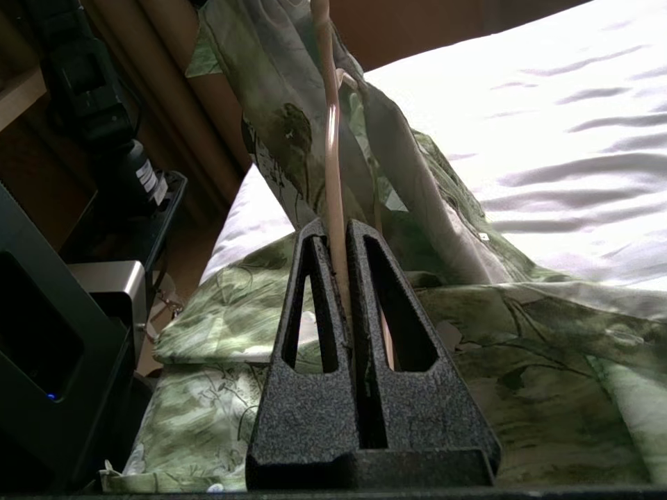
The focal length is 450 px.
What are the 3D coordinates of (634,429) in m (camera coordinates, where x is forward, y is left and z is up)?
(0.234, -0.152, -0.091)

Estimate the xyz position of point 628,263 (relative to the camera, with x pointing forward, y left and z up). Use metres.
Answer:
(0.340, -0.215, -0.010)

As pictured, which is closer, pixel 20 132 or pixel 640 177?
pixel 640 177

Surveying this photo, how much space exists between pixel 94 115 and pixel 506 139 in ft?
1.690

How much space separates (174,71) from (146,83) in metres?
0.087

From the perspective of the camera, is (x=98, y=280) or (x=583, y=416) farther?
(x=98, y=280)

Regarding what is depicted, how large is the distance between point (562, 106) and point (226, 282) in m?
0.410

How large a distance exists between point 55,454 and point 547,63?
2.233 ft

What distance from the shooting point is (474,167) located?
1.552 ft

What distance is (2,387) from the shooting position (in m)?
0.325

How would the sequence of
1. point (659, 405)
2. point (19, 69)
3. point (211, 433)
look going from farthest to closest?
point (19, 69) → point (211, 433) → point (659, 405)

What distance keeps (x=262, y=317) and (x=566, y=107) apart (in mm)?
388

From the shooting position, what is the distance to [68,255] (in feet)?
1.959

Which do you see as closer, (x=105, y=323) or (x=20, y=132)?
(x=105, y=323)

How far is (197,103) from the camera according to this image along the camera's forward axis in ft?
4.460

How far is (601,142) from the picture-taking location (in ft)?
1.423

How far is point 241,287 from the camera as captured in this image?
466mm

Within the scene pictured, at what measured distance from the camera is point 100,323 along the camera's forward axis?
0.458 m

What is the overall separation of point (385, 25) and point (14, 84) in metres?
1.046

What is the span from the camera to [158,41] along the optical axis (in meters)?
1.210

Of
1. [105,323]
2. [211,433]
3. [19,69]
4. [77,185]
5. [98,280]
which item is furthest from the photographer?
[77,185]

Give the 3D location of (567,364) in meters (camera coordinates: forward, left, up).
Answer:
(0.262, -0.133, -0.065)

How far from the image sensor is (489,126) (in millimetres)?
518
